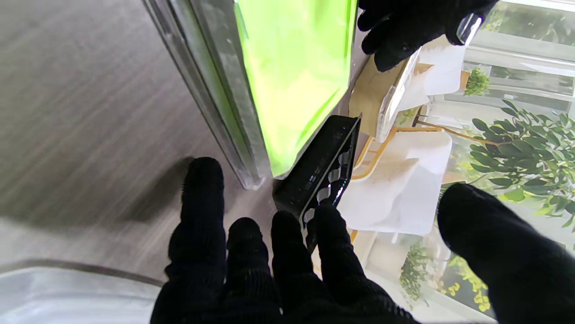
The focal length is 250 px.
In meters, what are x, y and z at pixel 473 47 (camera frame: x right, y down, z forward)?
(0.530, -0.331, 0.714)

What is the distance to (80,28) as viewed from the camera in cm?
7.2

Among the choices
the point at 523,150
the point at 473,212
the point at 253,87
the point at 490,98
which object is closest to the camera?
the point at 473,212

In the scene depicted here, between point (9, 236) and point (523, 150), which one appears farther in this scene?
point (523, 150)

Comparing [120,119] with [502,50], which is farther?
[502,50]

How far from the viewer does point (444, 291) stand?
42.6cm

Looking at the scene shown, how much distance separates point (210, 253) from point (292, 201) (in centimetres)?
15.3

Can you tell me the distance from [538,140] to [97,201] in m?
0.750

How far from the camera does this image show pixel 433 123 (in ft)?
1.992

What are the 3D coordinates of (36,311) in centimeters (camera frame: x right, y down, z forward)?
(-9.5, 5.6, 8.9)

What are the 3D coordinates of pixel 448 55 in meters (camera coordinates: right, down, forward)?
(0.458, -0.307, 0.720)

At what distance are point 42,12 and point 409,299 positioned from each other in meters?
0.555

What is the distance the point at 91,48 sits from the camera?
76 mm

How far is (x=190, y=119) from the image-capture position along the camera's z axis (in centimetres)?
12.3

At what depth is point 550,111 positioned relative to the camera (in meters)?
0.558

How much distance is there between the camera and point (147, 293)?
14.0 cm

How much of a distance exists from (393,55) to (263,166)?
0.509ft

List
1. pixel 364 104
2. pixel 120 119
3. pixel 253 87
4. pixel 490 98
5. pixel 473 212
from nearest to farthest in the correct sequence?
pixel 473 212 → pixel 120 119 → pixel 253 87 → pixel 364 104 → pixel 490 98

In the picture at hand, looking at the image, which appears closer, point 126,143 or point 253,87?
point 126,143

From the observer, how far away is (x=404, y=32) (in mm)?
205

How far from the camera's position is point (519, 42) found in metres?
0.663

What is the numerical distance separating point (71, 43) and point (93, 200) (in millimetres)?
56

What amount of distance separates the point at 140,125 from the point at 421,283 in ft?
1.684
